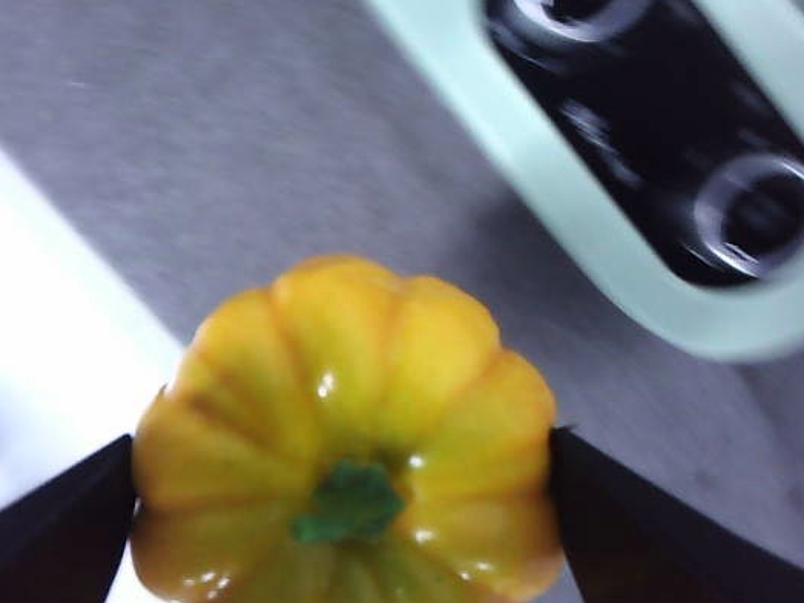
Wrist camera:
Teleop question: on the wrist feed, do I drive up or down to aim at the small glossy yellow-orange ribbed pumpkin at column 345, row 451?
up
Let me know the depth of the small glossy yellow-orange ribbed pumpkin at column 345, row 451. Measure in cm. Leave out the unit.
10
